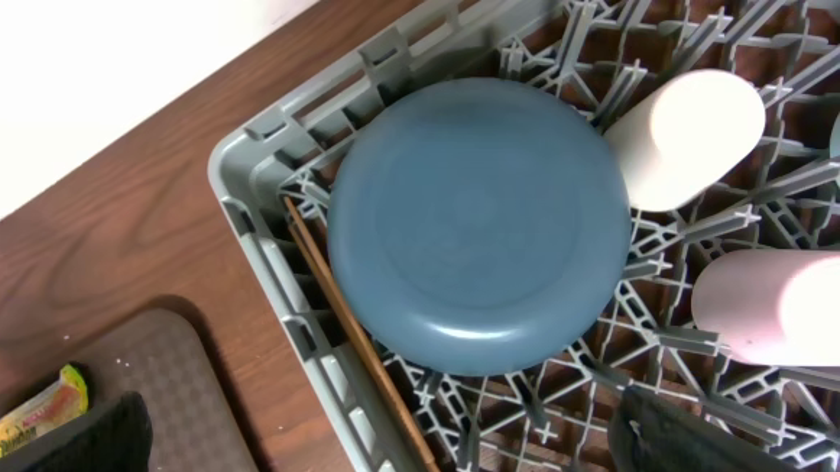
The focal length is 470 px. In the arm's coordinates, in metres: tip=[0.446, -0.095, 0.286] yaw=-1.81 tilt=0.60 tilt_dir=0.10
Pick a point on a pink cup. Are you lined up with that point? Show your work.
Pink cup: pixel (768, 290)
Going straight down, the gripper lands at: (446, 358)
Gap right in the picture ~ 0.172 m
Gap up in the picture ~ 0.040 m
Picture right, in the arm's axes = (cos(yaw), sin(yaw)) = (cos(-1.81), sin(-1.81)) = (-0.237, -0.972)
Picture up, in the arm's axes = (-sin(yaw), cos(yaw)) = (0.972, -0.237)
Move = gap right * picture right + gap up * picture up = 0.172 * (-0.237, -0.972) + 0.040 * (0.972, -0.237) = (-0.002, -0.177) m
Goal = tip + move = (0.446, -0.095) + (-0.002, -0.177) = (0.444, -0.272) m
Distance to move = sqrt((-0.002)**2 + (-0.177)**2) = 0.177 m
Lined up (within 0.02 m)? 0.177 >= 0.02, so no
